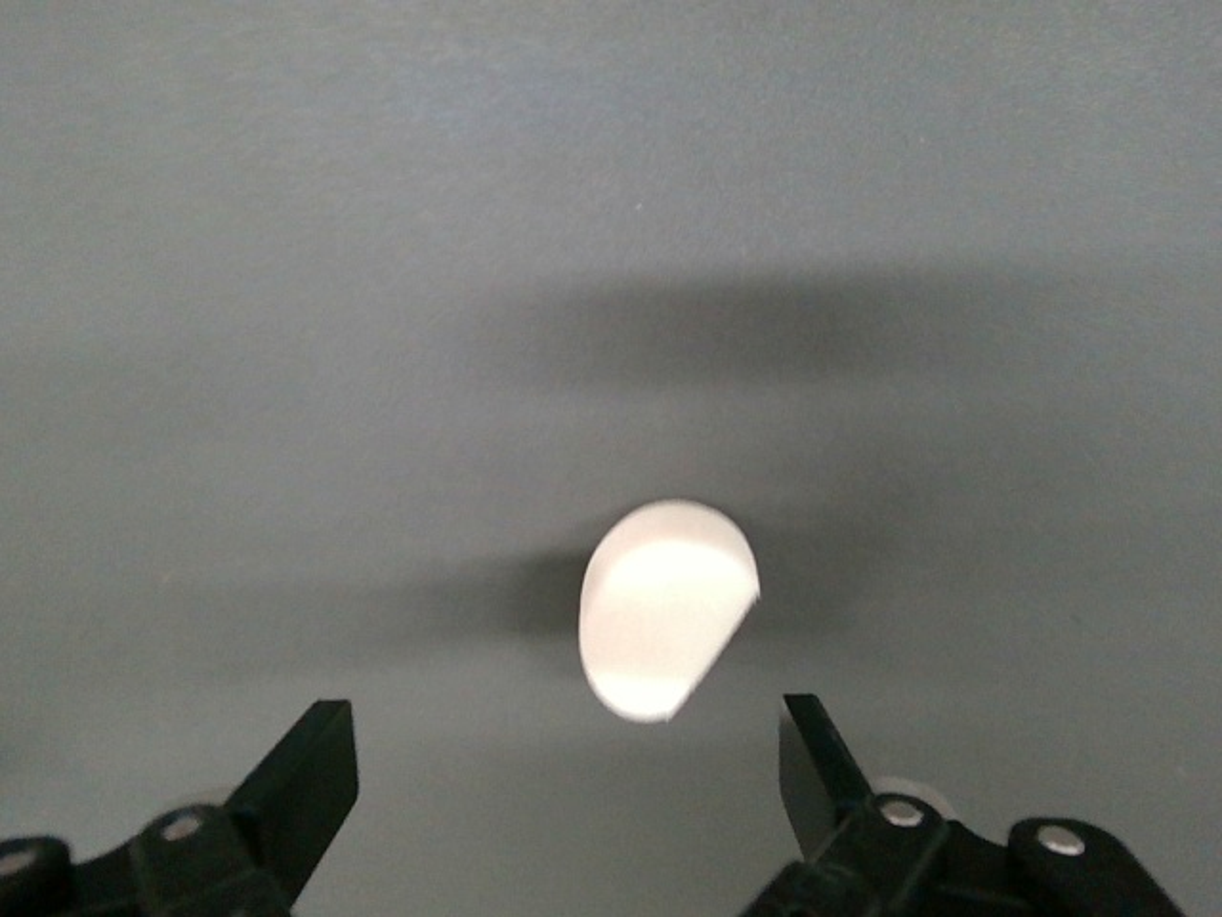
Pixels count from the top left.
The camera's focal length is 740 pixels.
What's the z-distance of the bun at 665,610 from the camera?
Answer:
roughly 21.3 cm
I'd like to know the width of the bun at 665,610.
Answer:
roughly 4.8 cm
